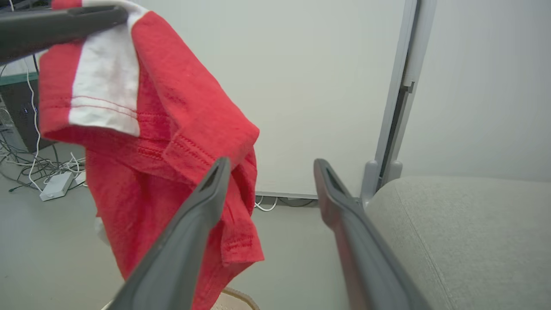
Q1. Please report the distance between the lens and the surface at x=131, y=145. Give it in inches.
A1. The surface at x=131, y=145 sits about 5.4 inches away.

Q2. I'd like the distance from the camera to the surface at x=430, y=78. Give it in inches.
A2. Close to 23.3 inches.

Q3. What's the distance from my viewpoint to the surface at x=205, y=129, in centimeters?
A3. Approximately 13.1 centimeters.

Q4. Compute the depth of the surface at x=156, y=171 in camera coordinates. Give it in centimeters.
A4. 14.1 centimeters or so.

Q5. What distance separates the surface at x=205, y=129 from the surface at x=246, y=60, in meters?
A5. Approximately 0.572 meters.

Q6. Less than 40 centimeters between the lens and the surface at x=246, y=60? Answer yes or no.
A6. no

